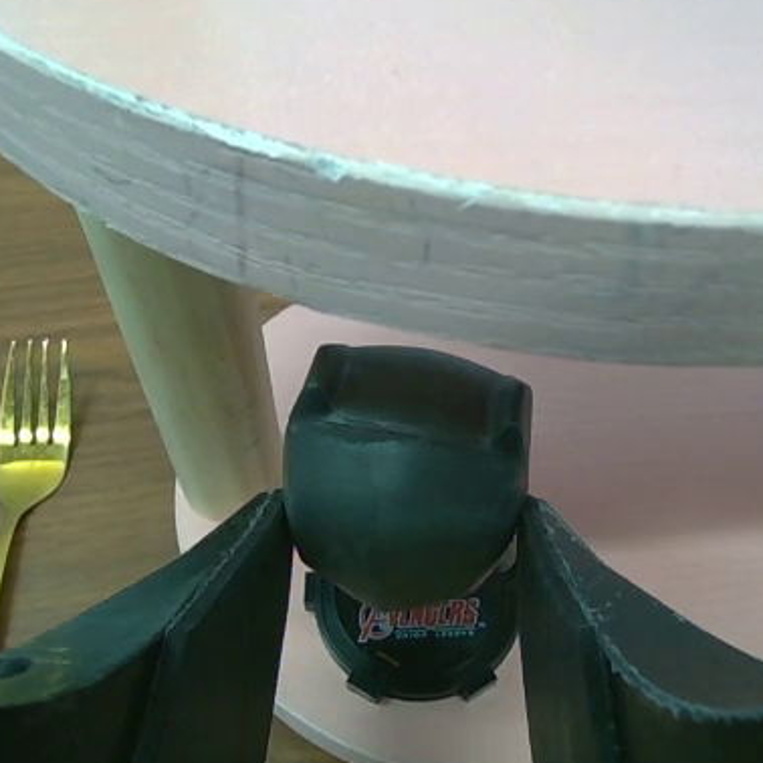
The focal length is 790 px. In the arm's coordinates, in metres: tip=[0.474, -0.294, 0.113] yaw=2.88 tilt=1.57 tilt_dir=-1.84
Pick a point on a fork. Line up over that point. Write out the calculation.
Fork: pixel (33, 441)
Going straight down, the gripper lands at: (403, 526)
Gap right in the picture ≈ -0.126 m
Gap up in the picture ≈ 0.085 m
Picture right, in the arm's axes = (cos(yaw), sin(yaw)) = (cos(2.88), sin(2.88)) = (-0.966, 0.259)
Picture up, in the arm's axes = (-sin(yaw), cos(yaw)) = (-0.259, -0.966)
Move = gap right × picture right + gap up × picture up = -0.126 × (-0.966, 0.259) + 0.085 × (-0.259, -0.966) = (0.100, -0.115) m
Target = tip + move = (0.474, -0.294) + (0.100, -0.115) = (0.574, -0.409) m
Length of the move = √(0.100² + (-0.115)²) = 0.152 m
Already lined up (within 0.02 m)? 0.152 ≥ 0.02, so no
